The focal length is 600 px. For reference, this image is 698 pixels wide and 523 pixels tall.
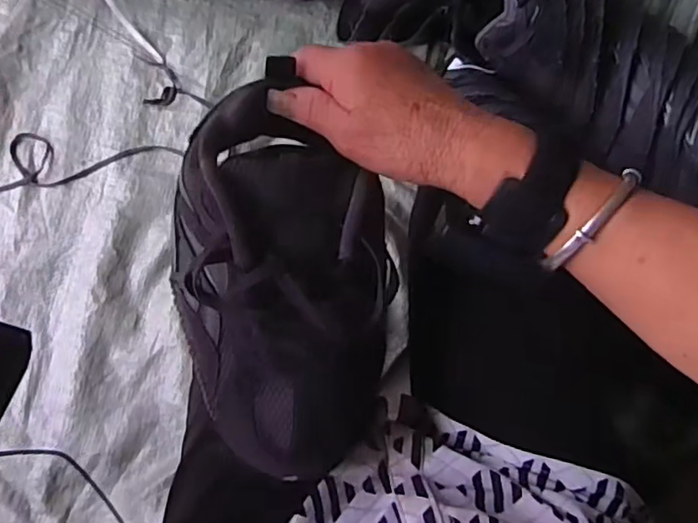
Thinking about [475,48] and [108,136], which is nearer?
[475,48]

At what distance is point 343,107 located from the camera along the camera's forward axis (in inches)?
12.32

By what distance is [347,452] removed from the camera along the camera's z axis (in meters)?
0.404

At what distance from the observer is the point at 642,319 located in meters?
0.294

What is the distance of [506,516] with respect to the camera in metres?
0.377

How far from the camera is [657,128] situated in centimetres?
73.0

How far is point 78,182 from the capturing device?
82.6 cm

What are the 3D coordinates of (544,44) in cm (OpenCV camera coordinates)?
(22.5, -24.9, 67.9)

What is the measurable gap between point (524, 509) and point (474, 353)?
12.6cm

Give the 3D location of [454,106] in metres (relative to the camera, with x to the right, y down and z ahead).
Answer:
(0.054, -0.079, 0.303)

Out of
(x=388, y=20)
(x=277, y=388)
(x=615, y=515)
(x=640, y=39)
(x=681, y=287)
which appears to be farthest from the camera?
(x=388, y=20)

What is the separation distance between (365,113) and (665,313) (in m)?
0.177

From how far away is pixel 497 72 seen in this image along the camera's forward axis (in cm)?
74.9

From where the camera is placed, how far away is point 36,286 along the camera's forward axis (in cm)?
79.4

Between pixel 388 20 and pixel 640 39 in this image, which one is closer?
pixel 640 39

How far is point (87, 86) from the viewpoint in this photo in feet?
2.770

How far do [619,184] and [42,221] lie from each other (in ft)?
2.485

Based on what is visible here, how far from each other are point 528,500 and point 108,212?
2.131 ft

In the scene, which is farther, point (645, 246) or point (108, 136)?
point (108, 136)

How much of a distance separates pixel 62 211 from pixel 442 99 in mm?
672

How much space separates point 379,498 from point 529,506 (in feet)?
0.316

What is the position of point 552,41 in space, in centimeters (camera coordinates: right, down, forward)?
(23.2, -25.1, 67.4)

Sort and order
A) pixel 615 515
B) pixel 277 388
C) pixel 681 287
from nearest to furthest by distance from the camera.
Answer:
pixel 681 287 < pixel 277 388 < pixel 615 515
